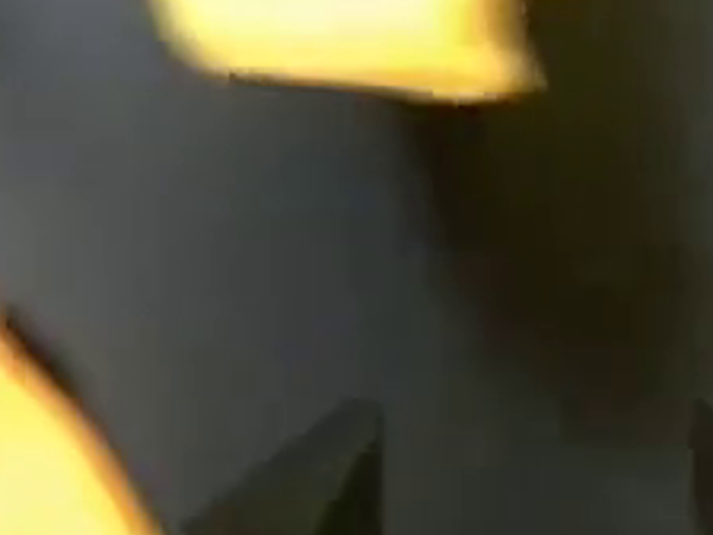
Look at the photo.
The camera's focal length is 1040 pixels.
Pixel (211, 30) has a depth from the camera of 12.3 centimetres.
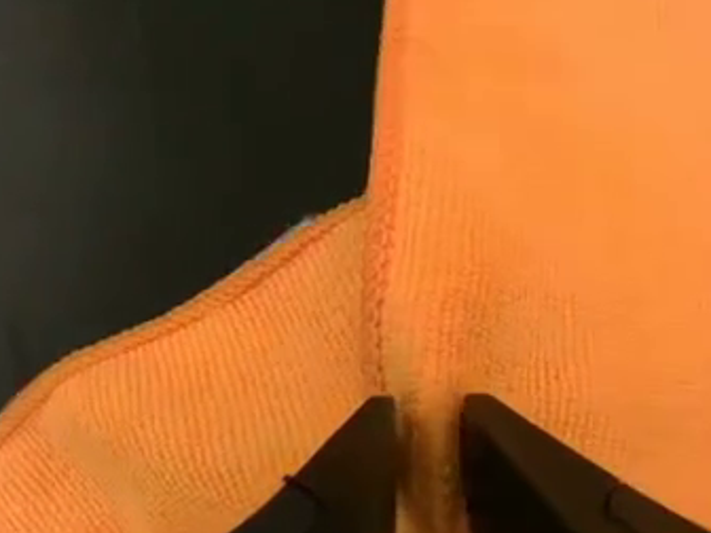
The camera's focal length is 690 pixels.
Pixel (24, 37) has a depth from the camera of 21.0 centimetres.
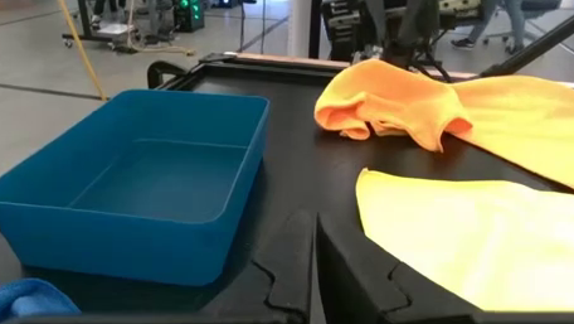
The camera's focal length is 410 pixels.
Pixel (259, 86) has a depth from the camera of 73.8 centimetres.
